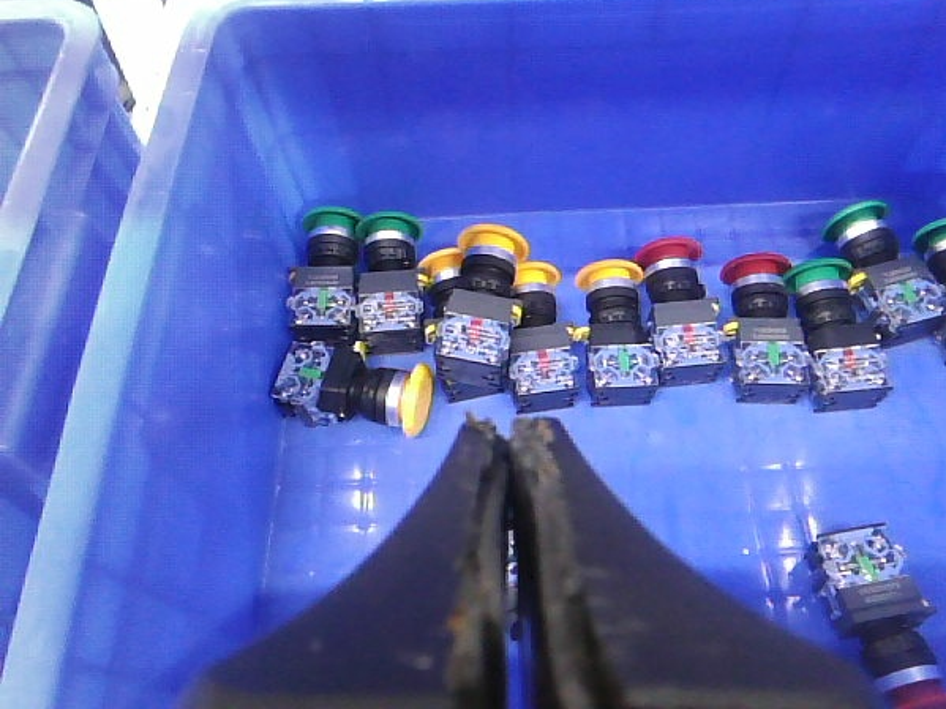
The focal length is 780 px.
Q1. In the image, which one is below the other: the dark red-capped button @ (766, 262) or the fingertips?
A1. The fingertips.

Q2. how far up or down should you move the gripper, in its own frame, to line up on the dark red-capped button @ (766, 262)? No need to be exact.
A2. 6 cm down.

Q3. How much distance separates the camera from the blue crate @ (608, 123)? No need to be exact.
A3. About 42 cm.

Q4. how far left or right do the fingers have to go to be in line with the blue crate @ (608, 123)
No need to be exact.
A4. 6 cm to the right.

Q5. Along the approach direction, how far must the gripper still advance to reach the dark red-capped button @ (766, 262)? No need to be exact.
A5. About 30 cm.

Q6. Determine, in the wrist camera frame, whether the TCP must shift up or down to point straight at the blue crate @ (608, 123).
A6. Up.

